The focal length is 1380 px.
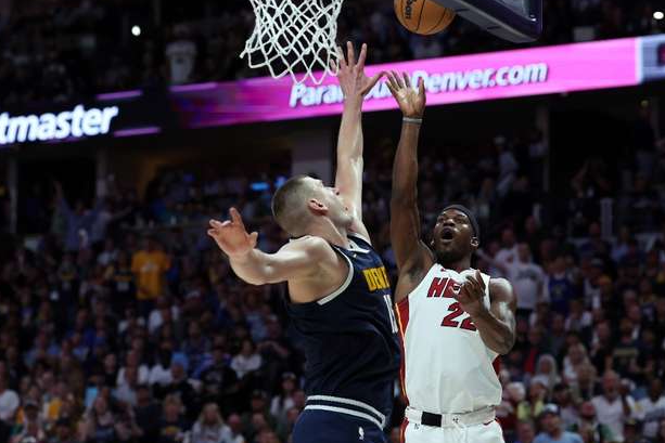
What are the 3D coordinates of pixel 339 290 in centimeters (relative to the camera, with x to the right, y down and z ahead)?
(3, 28, 555)

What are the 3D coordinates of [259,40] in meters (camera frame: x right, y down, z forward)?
(-0.36, -0.90, 6.84)

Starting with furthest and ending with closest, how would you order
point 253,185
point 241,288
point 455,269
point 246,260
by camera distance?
point 253,185, point 241,288, point 455,269, point 246,260

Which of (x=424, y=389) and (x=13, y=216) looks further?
(x=13, y=216)

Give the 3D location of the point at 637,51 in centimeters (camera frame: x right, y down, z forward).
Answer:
(389, -217, 1751)

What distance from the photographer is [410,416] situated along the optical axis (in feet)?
19.5

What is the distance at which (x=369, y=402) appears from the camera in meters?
5.58

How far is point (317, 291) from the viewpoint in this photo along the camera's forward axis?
553 cm

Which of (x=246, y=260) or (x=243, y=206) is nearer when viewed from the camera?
(x=246, y=260)

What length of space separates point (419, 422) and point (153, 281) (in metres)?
13.0

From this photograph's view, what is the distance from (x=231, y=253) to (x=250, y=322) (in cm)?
1181

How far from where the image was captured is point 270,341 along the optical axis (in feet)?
50.6

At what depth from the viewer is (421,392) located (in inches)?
232

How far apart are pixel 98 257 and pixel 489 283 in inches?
579

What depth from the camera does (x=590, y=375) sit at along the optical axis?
1292 centimetres

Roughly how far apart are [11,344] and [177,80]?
5446mm

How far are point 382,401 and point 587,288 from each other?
391 inches

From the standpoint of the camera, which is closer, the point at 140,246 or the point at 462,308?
the point at 462,308

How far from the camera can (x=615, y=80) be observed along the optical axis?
1765cm

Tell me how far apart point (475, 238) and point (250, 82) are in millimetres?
14702

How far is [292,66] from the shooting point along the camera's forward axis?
23.4 feet

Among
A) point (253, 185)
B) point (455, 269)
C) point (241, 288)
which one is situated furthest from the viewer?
point (253, 185)

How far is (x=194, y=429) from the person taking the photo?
1413 centimetres
